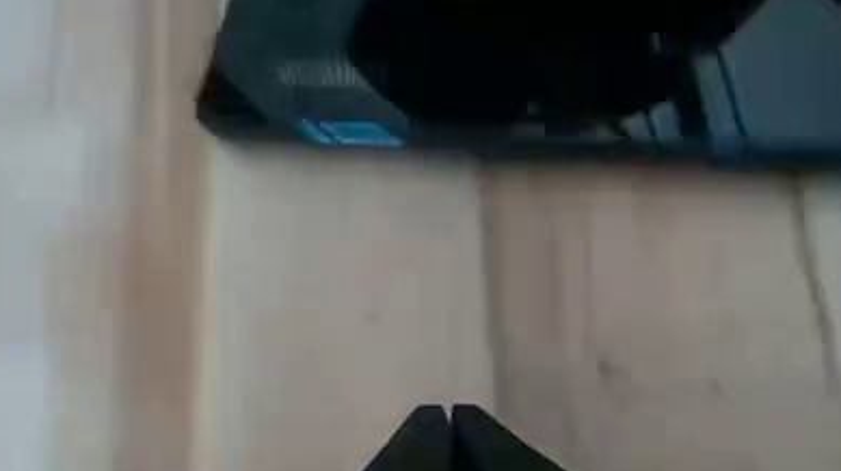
How should I move, left or right, to get my gripper in line with the phone at (584, 37)? Reply in plain English.
Right, judging by the image.
need the TCP aimed at the phone at (584, 37), camera frame up or down? Reply in plain English.
Head up to aim at the phone at (584, 37).
How far in front of the end effector tip, along its axis, is the phone at (584, 37)? Reply in plain English.
About 5.9 centimeters.
